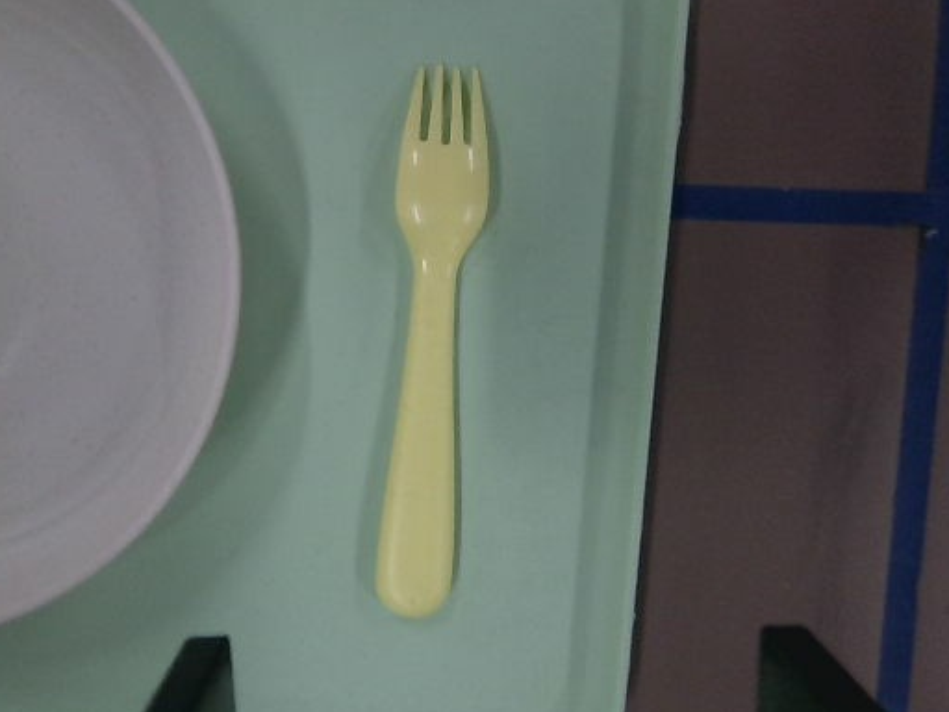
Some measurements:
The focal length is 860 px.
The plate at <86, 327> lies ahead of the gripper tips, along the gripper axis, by 9.3 cm.
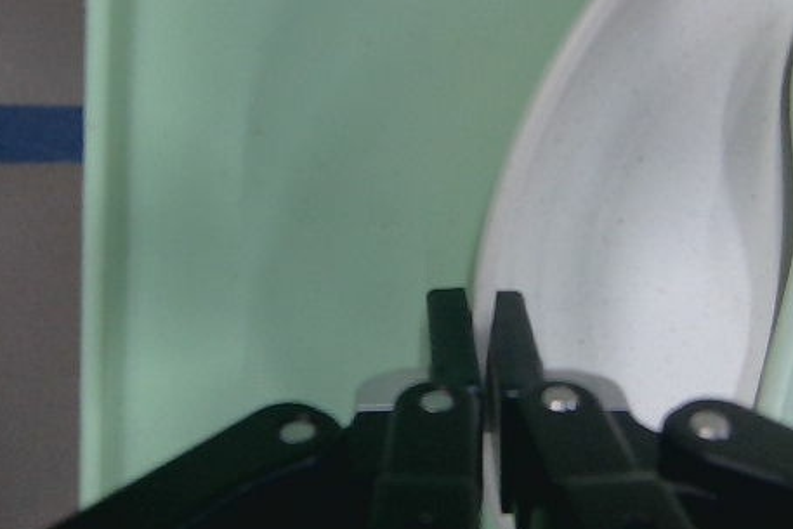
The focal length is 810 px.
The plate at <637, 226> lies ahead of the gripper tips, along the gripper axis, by 0.9 cm.
